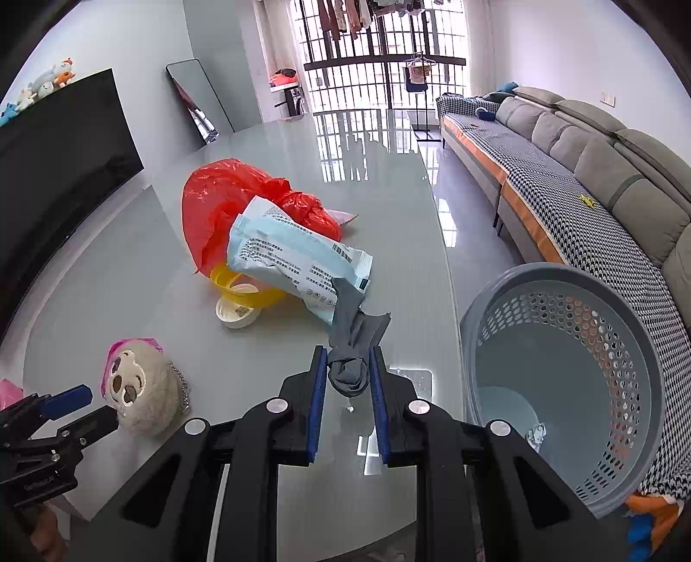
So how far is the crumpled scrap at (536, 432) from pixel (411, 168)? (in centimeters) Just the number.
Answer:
48.1
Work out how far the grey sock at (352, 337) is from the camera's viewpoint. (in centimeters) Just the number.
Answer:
13.0
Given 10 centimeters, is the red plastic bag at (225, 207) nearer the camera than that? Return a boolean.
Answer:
False
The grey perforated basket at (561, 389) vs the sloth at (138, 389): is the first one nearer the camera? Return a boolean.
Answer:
False
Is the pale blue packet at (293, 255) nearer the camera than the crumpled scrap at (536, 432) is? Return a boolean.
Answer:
True
